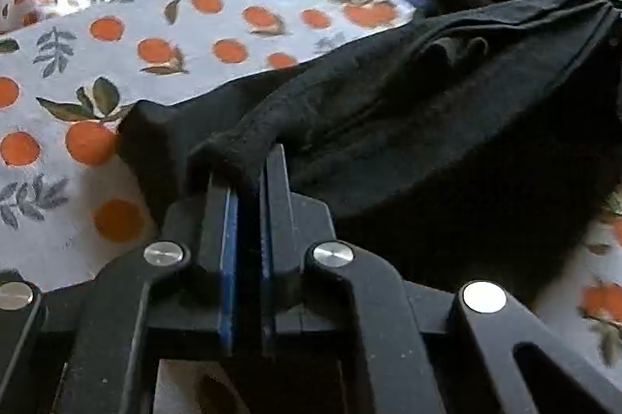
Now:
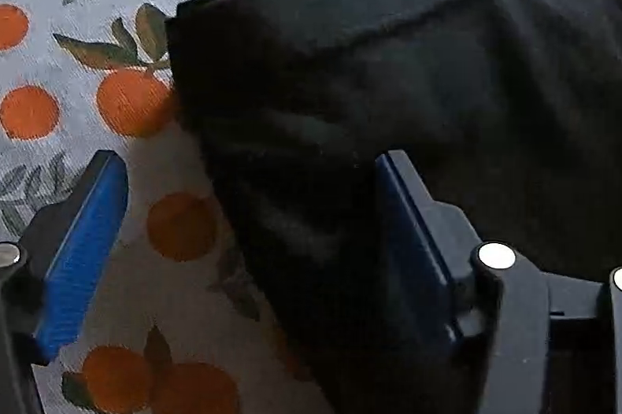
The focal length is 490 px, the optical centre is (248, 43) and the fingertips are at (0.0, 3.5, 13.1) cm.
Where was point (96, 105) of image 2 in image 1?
[65, 145]
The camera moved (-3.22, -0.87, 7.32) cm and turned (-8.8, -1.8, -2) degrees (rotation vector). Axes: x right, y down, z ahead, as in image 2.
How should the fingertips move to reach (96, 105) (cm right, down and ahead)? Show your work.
Same point in image 1: (65, 145)
Lens distortion: too large to triangulate
Estimated depth ≈ 15.0 cm
Right of the camera ≈ -4.9 cm
Down from the camera ≈ 2.0 cm
Offset = (right, down, depth) - fingertips = (-4.9, 2.0, 15.0) - (0.0, 3.5, 13.1) = (-4.9, -1.5, 1.9) cm
Between the fingers? no
